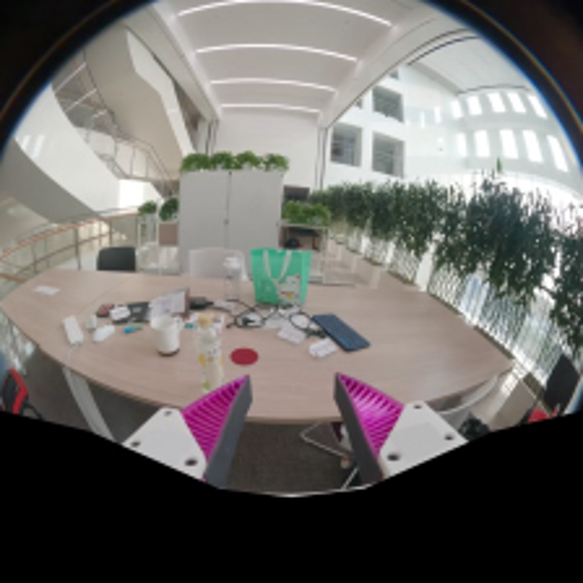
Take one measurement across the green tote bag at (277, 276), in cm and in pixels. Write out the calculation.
Actual size ≈ 25.9 cm
Edges: (252, 275), (309, 278)
Size in pixels = √((309 - 252)² + (278 - 275)²) = 57 px
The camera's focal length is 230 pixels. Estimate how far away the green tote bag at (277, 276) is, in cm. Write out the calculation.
Distance = focal length · actual size / size in pixels = 230 · 25.9 / 57 = 104.5 cm
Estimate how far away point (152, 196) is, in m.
5.383
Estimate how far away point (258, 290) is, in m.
1.043
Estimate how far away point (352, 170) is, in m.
6.645
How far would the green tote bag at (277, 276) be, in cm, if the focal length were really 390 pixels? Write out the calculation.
Distance = focal length · actual size / size in pixels = 390 · 25.9 / 57 = 177.2 cm
